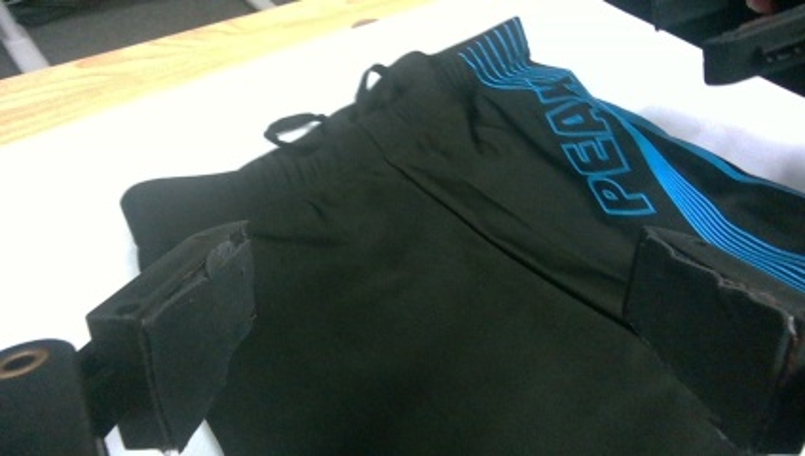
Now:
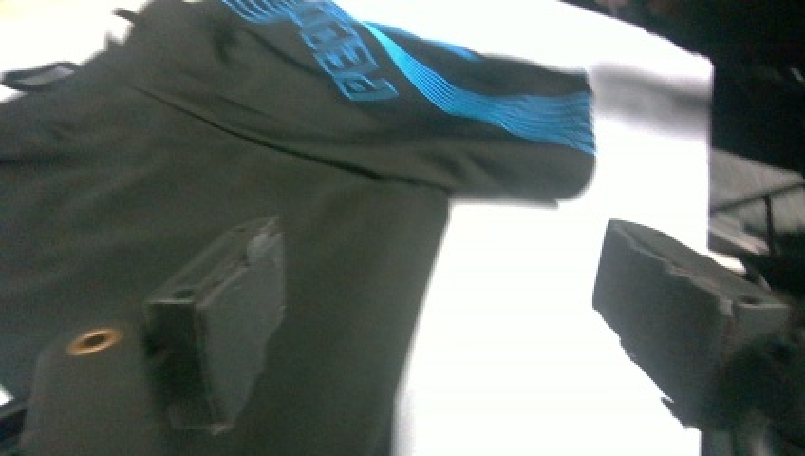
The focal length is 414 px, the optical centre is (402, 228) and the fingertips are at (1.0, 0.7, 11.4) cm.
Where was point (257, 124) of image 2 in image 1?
[512, 232]
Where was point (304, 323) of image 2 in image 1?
out of view
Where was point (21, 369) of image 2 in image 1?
out of view
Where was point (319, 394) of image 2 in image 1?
out of view
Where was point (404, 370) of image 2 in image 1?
out of view
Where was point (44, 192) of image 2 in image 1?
[307, 283]
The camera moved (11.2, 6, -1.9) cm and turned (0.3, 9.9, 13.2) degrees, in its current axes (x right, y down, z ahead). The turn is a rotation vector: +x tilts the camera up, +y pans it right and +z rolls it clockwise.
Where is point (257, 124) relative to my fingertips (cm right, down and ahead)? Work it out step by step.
Match in image 1: (512, 232)
Lens distortion: small
With the camera's turn undone = (512, 232) rotated by (-0.3, -9.9, -13.2) degrees = (437, 218)
Disparity in x = 437 - 257 = 180 px
Pixels from centre = 437 - 402 = 35 px
Depth = (focal length × move right - pixels from centre × move ahead) / disparity = (414 × 11.2 - 35 × (-1.9)) / 180 = (4636.8 - (-66.5)) / 180 = 4703.3 / 180 = 26.1 cm
Right of the camera = (x - centre x) × depth / focal length = (257 - 402) × 26.1 / 414 = -9.1 cm
Down from the camera = (y - centre y) × depth / focal length = (124 - 228) × 26.1 / 414 = -6.6 cm
Offset = (right, down, depth) - fingertips = (-9.1, -6.6, 26.1) - (1.0, 0.7, 11.4) = (-10.1, -7.3, 14.7) cm
Between the fingers? no
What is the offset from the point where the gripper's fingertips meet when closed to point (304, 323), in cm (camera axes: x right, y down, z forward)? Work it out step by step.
Match in image 1: out of view, so can't triangulate
Estimated depth ≈ 18.4 cm
Right of the camera = (x - centre x) × depth / focal length = (304 - 402) × 18.4 / 414 = -4.4 cm
Down from the camera = (y - centre y) × depth / focal length = (323 - 228) × 18.4 / 414 = 4.2 cm
Offset = (right, down, depth) - fingertips = (-4.4, 4.2, 18.4) - (1.0, 0.7, 11.4) = (-5.4, 3.5, 7.0) cm
Between the fingers? no
